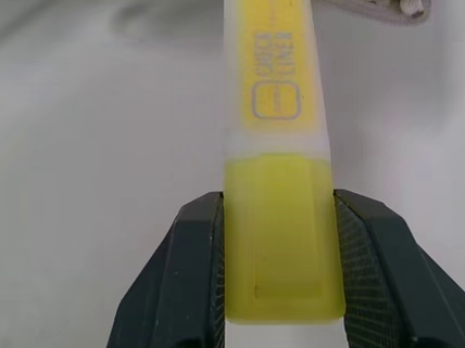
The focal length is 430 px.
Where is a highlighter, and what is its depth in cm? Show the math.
Pixel: (276, 120)
Endpoints: (229, 133), (326, 128)
Apparent size = sqrt((326 - 229)**2 + (133 - 128)**2) = 97 px
Real size ~ 2.2 cm
Depth = focal length * real size / apparent size = 430 * 2.2 / 97 = 9.8 cm
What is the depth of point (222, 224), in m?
0.09
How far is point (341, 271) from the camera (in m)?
0.08
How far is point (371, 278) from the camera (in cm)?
6.8
